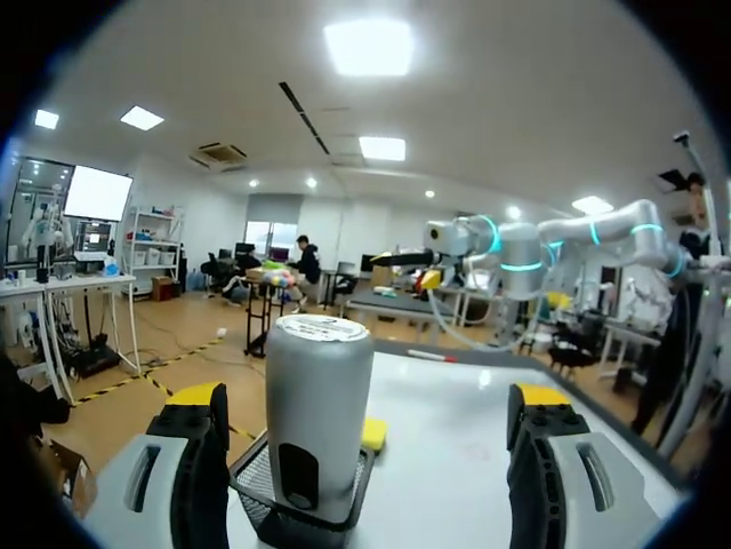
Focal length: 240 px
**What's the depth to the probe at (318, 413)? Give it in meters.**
0.08

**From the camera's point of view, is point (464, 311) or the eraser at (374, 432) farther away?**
point (464, 311)

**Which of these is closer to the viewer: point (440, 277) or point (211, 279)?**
point (440, 277)

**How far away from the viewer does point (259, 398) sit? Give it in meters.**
1.43

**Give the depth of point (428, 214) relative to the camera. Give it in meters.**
4.67

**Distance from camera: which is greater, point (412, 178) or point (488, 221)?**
point (412, 178)

